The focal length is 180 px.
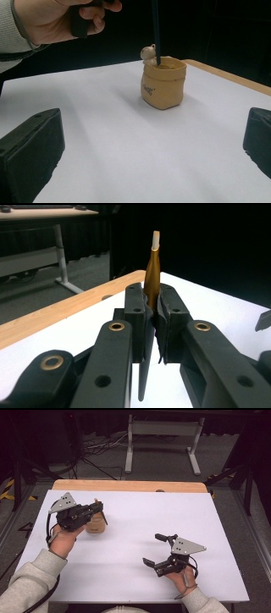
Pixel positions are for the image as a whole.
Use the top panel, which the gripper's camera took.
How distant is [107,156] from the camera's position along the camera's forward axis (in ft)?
0.765

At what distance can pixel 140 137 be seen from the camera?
0.266m

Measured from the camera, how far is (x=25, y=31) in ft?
0.855

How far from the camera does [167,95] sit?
0.319m

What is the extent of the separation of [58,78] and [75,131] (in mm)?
234

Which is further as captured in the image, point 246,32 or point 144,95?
point 246,32

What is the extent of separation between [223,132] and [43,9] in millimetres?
307

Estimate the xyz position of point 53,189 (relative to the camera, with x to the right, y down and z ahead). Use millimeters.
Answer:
(-85, 92, 191)

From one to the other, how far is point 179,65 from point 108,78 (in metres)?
0.193

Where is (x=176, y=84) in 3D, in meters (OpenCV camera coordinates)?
(0.070, -0.030, 0.313)

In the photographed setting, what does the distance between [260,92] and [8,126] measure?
491 mm

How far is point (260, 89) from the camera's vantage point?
44.9 centimetres

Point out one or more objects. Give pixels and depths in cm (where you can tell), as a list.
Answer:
- pot (163, 83): 30.9 cm
- dark handle (156, 29)

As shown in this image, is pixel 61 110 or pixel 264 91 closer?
pixel 61 110

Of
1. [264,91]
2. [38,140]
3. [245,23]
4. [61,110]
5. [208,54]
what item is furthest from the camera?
[208,54]

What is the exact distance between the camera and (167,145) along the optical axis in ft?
0.831

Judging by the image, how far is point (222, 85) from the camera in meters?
0.436

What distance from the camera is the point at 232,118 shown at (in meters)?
0.310
